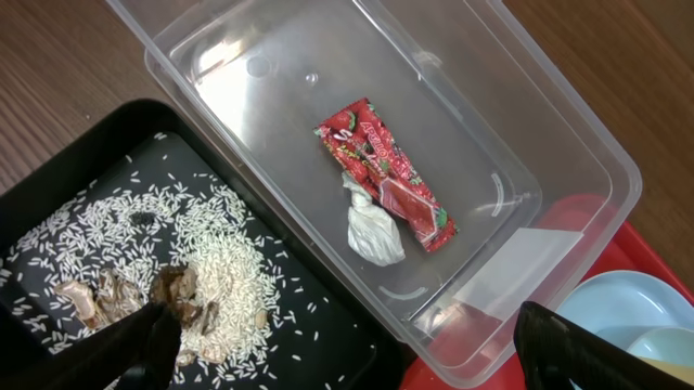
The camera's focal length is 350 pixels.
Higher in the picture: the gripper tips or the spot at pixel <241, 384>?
the gripper tips
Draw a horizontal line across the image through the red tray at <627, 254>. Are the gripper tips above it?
no
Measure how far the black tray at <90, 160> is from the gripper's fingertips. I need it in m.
0.242m
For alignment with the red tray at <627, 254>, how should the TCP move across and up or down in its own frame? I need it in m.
right: 0.265m, then down: 0.122m
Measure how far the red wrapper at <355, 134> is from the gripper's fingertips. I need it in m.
0.202m
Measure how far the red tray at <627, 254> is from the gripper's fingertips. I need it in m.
0.355m
